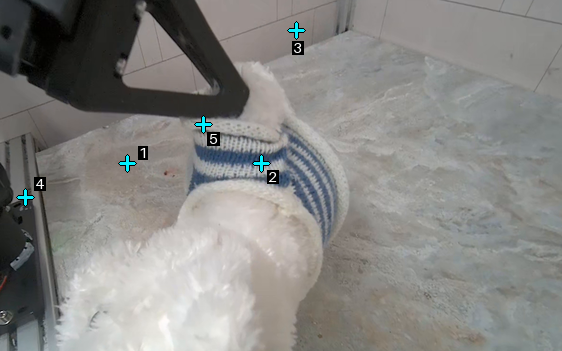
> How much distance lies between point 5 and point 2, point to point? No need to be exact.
About 3 cm
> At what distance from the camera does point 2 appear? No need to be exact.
About 17 cm
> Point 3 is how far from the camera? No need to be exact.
About 82 cm
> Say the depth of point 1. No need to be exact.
About 48 cm
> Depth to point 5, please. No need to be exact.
About 16 cm
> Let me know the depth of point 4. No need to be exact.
About 40 cm
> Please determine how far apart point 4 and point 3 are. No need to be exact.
About 66 cm
